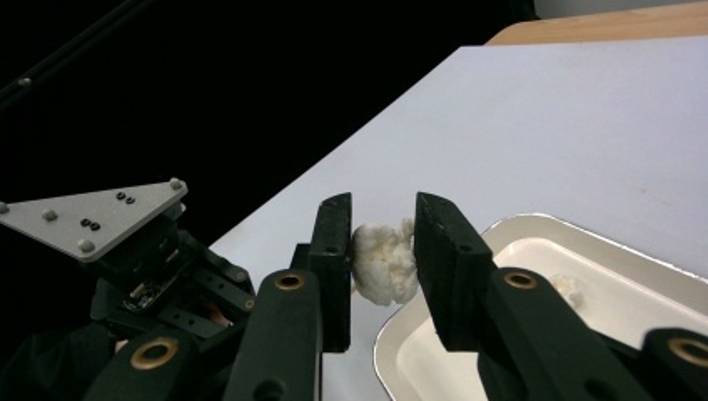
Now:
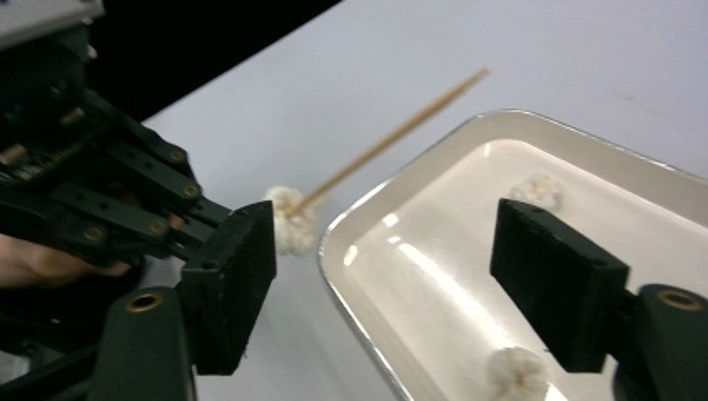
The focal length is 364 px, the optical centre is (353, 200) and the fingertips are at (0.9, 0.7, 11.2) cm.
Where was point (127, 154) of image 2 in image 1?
[207, 278]
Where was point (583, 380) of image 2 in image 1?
out of view
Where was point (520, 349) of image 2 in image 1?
out of view
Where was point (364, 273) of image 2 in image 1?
[412, 368]
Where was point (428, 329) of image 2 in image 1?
out of view
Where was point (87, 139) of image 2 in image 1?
[181, 272]
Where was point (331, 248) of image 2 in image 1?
[382, 349]
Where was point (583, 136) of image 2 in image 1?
[593, 236]
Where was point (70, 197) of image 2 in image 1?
[171, 317]
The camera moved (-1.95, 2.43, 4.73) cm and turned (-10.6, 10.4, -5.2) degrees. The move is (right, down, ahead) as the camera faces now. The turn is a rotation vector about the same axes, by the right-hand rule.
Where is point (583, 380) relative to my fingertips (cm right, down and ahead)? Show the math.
Same point in image 1: out of view, so can't triangulate
Depth ~ 13.4 cm
Right of the camera ~ 8.6 cm
Down from the camera ~ 6.7 cm
Offset = (right, down, depth) - fingertips = (8.6, 6.7, 13.4) - (0.9, 0.7, 11.2) = (7.7, 6.0, 2.2) cm
Between the fingers? no
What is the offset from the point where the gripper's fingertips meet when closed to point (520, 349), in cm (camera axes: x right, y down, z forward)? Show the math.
Same point in image 1: out of view, so can't triangulate
Depth ~ 14.1 cm
Right of the camera = (x - centre x) * depth / focal length = (520 - 353) * 14.1 / 364 = 6.5 cm
Down from the camera = (y - centre y) * depth / focal length = (349 - 200) * 14.1 / 364 = 5.8 cm
Offset = (right, down, depth) - fingertips = (6.5, 5.8, 14.1) - (0.9, 0.7, 11.2) = (5.6, 5.1, 2.9) cm
Between the fingers? no
